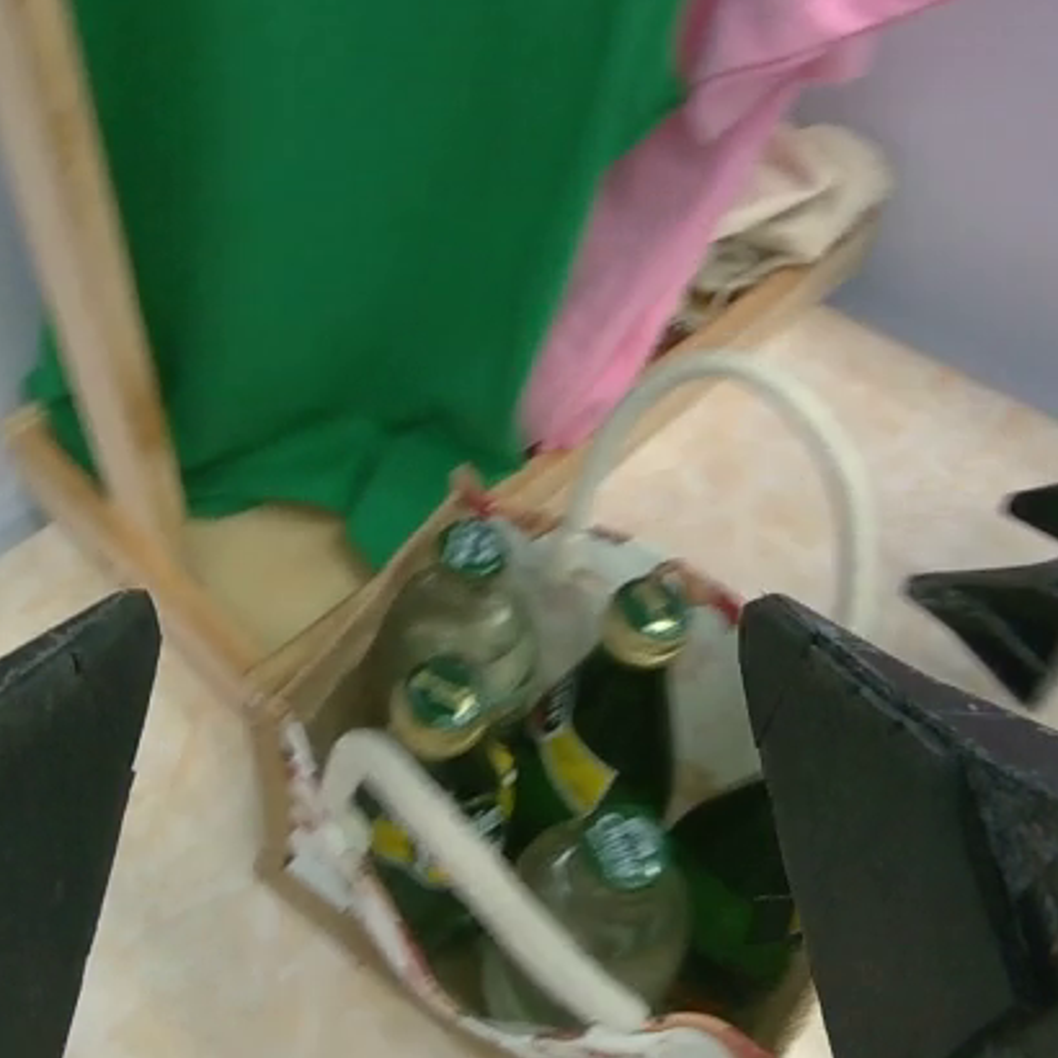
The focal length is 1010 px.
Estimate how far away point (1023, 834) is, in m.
0.076
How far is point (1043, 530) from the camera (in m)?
0.511
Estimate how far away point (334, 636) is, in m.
0.357
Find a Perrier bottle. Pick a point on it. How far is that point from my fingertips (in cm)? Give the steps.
Where the fingertips would meet: pixel (447, 621), depth ≈ 14.9 cm
Perrier bottle: pixel (597, 741), depth ≈ 36.0 cm
Forward = object depth − fingertip depth = 36.0 − 14.9 = 21.1 cm
Right of the fingertips ≈ 5.5 cm
Down from the fingertips ≈ 7.0 cm
Distance = √(forward² + right² + down²) = √(21.1² + 5.5² + 7.0²) = 22.9 cm
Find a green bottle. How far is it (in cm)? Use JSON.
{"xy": [747, 927], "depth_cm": 34.9}
